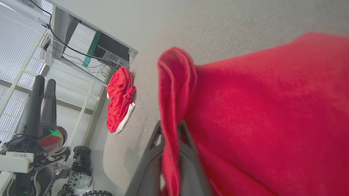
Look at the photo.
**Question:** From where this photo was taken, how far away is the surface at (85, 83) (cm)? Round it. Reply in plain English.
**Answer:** Depth: 213 centimetres.

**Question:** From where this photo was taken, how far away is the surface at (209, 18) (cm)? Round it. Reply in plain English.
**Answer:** Depth: 28 centimetres.

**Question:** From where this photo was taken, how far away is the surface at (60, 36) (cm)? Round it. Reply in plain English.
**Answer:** Depth: 113 centimetres.

